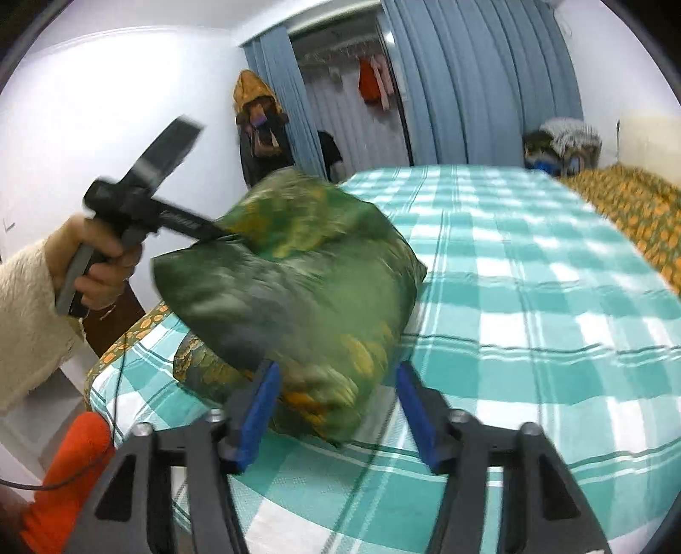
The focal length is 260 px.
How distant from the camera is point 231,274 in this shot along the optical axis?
16.8 cm

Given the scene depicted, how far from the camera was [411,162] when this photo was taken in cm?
228.6

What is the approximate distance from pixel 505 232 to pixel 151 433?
0.75m

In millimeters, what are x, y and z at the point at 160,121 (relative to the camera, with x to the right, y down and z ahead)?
(-1384, -1351, 1352)

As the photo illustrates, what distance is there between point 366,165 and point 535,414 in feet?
13.29

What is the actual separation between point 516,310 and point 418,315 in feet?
0.53

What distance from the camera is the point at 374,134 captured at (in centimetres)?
334.0

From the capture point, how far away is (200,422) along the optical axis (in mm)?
68

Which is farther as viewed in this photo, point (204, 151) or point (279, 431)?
point (204, 151)

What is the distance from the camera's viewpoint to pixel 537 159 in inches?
56.58

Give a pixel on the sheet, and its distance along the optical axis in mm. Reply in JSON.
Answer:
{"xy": [532, 298], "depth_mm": 350}

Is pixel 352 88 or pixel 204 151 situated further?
pixel 352 88

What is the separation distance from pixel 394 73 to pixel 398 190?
6.053 ft

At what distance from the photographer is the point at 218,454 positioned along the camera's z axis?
6.1 centimetres

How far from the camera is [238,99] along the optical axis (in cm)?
179.7

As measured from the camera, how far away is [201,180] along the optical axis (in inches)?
75.81

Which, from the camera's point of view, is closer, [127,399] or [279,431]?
[279,431]

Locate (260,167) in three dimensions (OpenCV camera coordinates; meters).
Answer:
(-0.731, -1.203, 2.201)
